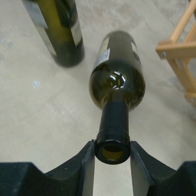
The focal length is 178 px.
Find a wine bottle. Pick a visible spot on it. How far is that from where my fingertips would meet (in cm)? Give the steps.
Where the fingertips would meet: pixel (113, 143), depth ≈ 14.6 cm
Wine bottle: pixel (117, 78), depth ≈ 18.4 cm
Forward = object depth - fingertip depth = 18.4 - 14.6 = 3.8 cm
Right of the fingertips ≈ 0.4 cm
Down from the fingertips ≈ -5.9 cm
Total distance = √(forward² + right² + down²) = √(3.8² + 0.4² + (-5.9)²) = 7.0 cm
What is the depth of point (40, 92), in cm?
37.4
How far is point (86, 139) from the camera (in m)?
0.348
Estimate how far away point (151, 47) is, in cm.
42.1
